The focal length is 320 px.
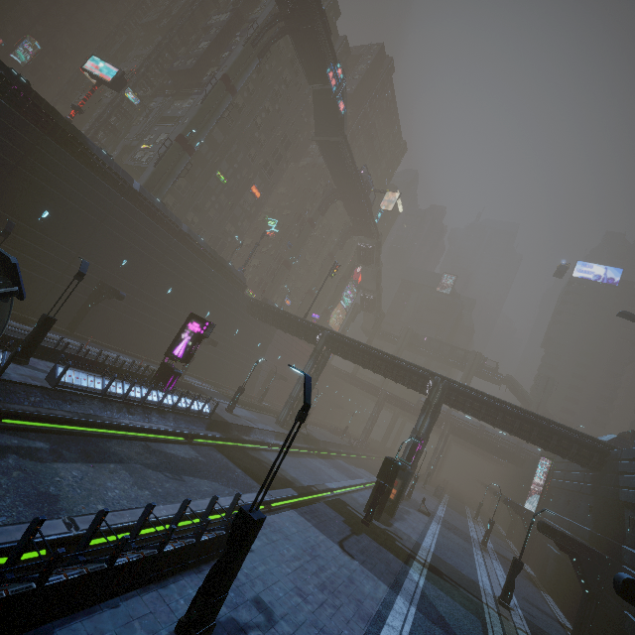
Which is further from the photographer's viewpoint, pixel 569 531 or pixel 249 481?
pixel 569 531

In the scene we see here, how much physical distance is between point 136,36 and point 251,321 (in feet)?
210

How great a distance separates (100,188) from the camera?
25.6 m

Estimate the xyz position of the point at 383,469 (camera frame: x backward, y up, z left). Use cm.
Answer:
(-2058, -987, -428)

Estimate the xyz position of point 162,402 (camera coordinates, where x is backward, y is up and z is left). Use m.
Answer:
(-19.28, -5.15, 9.43)

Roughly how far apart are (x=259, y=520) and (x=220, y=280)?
113 feet

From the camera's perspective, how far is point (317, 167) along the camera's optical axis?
64625 millimetres

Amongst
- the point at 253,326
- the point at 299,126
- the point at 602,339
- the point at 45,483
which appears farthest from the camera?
the point at 602,339

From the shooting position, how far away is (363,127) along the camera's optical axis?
2827 inches

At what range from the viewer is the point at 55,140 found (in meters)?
22.8

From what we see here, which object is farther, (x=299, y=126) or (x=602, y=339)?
(x=602, y=339)

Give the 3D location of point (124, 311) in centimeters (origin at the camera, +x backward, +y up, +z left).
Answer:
(-3048, 62, 1853)

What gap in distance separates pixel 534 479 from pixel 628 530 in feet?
95.5

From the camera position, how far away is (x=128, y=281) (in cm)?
3011

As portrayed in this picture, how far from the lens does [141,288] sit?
1233 inches

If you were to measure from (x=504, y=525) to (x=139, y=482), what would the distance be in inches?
2393

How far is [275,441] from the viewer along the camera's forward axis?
2911 centimetres

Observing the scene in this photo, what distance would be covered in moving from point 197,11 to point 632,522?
258 feet

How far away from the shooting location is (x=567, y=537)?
19.5 m

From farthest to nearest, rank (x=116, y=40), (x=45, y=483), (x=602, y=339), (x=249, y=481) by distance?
(x=602, y=339)
(x=116, y=40)
(x=249, y=481)
(x=45, y=483)

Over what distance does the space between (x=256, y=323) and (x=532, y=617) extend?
38.8 m

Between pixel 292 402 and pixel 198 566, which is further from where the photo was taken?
pixel 292 402

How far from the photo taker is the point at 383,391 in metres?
67.1
